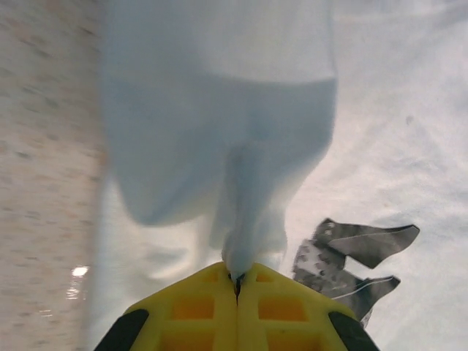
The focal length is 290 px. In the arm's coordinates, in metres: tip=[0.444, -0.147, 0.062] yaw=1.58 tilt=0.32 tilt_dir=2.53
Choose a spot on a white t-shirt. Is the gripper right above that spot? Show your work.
White t-shirt: pixel (219, 146)
Where the gripper would land: (220, 225)
Gap right in the picture ≈ 0.000 m
Gap up in the picture ≈ 0.038 m
Picture right, in the arm's axes = (cos(yaw), sin(yaw)) = (cos(1.58), sin(1.58)) = (-0.009, 1.000)
Picture up, in the arm's axes = (-sin(yaw), cos(yaw)) = (-1.000, -0.009)
Move = gap right · picture right + gap up · picture up = 0.000 · (-0.009, 1.000) + 0.038 · (-1.000, -0.009) = (-0.038, 0.000) m
Target = tip + move = (0.444, -0.147) + (-0.038, 0.000) = (0.406, -0.147) m
Distance to move = √((-0.038)² + 0.000²) = 0.038 m
Lined up (within 0.02 m)? 0.038 ≥ 0.02, so no
